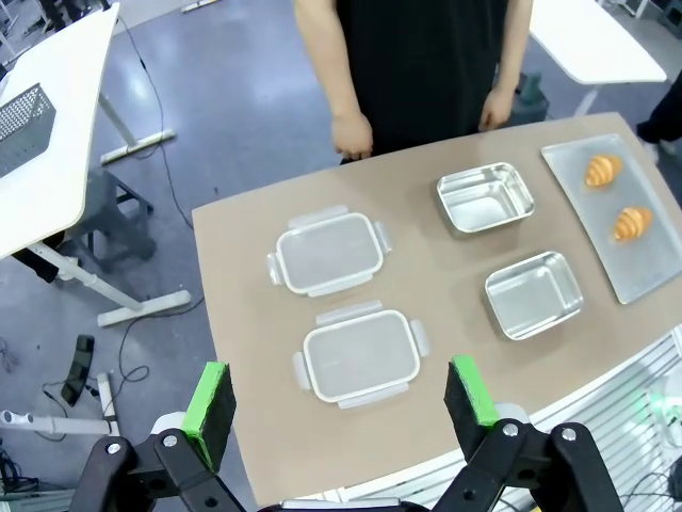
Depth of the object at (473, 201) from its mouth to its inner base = 5 cm
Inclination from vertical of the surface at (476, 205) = 88°
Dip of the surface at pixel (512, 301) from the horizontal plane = 2°
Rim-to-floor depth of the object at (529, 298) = 5 cm
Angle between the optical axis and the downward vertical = 23°
